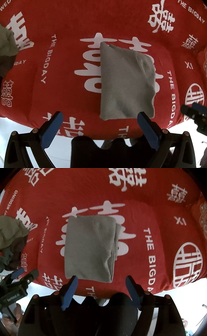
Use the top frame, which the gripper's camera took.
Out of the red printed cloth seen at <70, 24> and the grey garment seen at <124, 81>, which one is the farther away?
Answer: The farther one is the red printed cloth.
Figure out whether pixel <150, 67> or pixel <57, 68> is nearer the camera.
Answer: Closer: pixel <150, 67>
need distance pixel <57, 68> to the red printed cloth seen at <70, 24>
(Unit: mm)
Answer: I get 224 mm.
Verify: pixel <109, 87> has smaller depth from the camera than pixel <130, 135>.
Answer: Yes
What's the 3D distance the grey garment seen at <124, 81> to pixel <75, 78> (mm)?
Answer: My estimate is 185 mm.
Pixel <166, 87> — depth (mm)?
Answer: About 341 mm.
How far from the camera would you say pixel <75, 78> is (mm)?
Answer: I'd say 334 mm.
